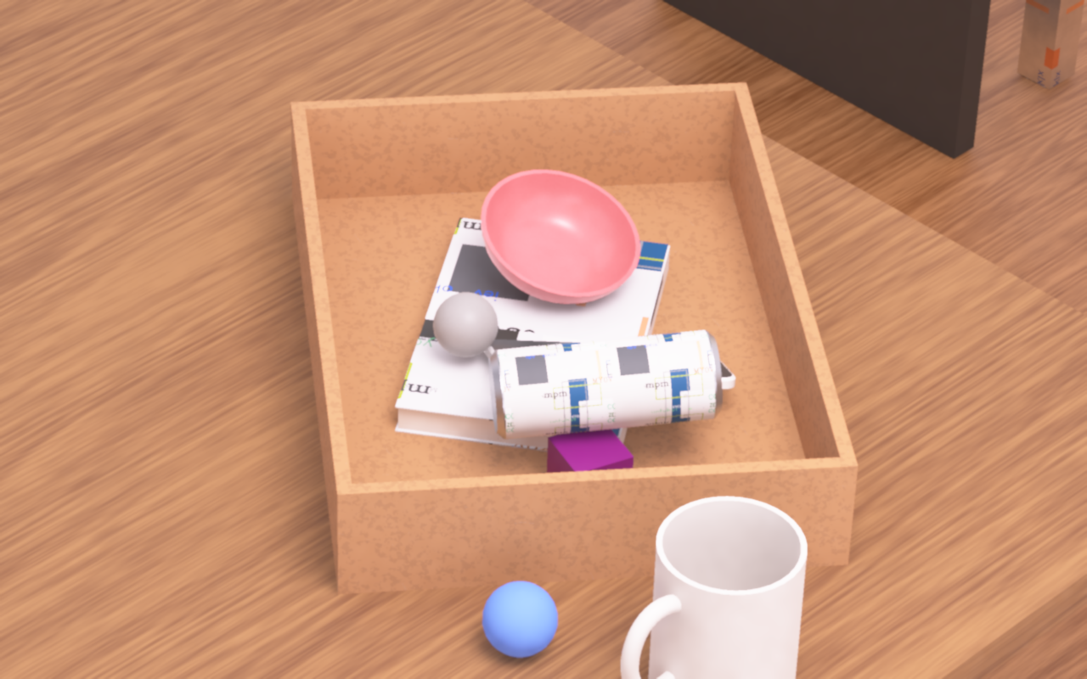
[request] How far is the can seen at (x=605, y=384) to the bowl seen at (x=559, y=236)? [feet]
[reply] 0.7
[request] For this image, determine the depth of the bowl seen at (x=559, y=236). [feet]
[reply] 7.9
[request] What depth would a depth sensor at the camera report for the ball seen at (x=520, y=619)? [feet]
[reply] 7.0
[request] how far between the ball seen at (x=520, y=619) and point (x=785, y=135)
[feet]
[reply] 5.6
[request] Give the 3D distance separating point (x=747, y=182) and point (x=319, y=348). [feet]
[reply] 1.1
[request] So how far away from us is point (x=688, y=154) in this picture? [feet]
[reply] 8.2
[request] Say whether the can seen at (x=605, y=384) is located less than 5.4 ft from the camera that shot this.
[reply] No.
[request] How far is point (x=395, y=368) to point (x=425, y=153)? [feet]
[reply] 0.6
